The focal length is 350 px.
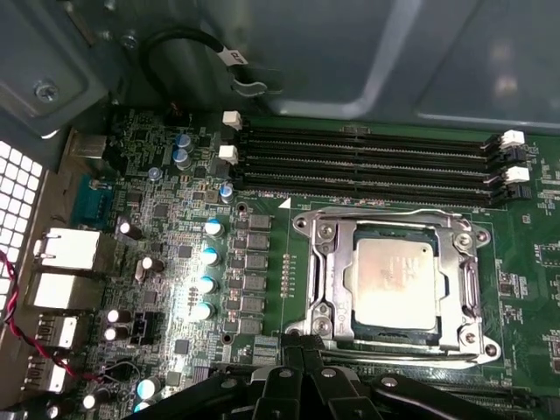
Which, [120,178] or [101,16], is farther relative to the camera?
[120,178]

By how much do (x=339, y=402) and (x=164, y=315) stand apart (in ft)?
0.352

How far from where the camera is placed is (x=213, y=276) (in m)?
0.175

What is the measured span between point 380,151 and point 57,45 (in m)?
0.152

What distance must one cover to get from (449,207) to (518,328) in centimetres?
6.7

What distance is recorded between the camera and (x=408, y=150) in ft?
0.628

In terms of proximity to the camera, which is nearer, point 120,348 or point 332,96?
point 120,348

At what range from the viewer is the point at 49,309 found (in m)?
0.148

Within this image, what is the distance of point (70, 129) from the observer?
165 millimetres

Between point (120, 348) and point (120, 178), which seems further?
point (120, 178)

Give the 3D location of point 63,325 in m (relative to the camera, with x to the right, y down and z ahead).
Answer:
(-0.097, 0.050, 0.154)

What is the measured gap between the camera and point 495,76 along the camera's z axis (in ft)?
0.520

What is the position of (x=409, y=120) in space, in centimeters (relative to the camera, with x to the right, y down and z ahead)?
(7.3, -5.4, 19.6)

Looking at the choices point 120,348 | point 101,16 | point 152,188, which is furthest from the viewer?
point 152,188

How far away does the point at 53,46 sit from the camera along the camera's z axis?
0.390ft

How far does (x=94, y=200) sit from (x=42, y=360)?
77mm

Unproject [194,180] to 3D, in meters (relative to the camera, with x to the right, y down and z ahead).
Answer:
(-0.047, -0.019, 0.189)

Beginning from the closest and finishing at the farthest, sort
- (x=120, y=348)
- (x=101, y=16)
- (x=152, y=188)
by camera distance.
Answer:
(x=101, y=16), (x=120, y=348), (x=152, y=188)

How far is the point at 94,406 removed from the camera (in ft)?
0.493

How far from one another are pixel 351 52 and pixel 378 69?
0.055 ft

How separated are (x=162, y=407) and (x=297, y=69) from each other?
0.495 ft

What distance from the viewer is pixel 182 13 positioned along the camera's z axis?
0.460ft

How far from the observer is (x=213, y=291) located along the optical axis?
169 mm
